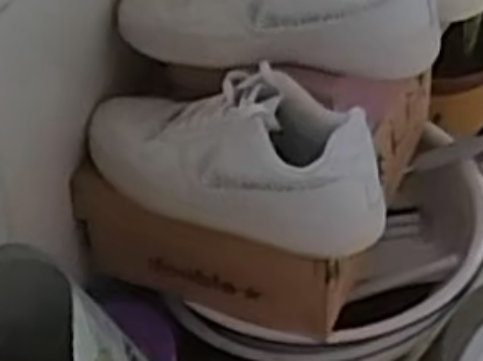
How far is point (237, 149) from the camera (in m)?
0.796
